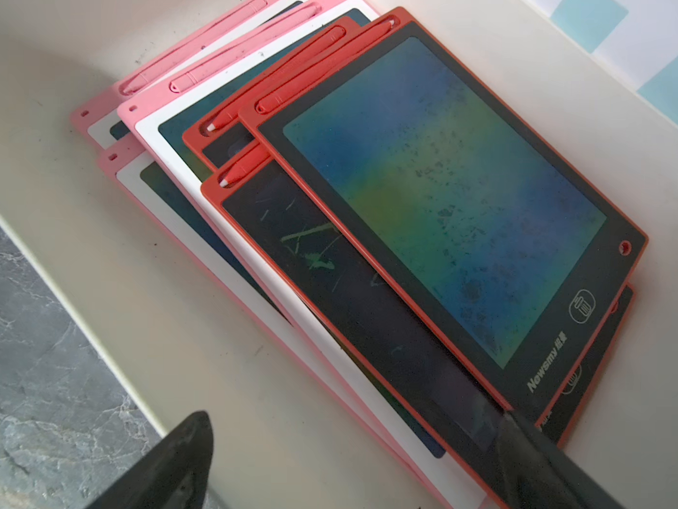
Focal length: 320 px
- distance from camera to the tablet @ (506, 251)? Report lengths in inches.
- Somewhere near 7.1 inches.
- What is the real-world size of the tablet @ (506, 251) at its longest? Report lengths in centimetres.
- Around 20.7 centimetres long.
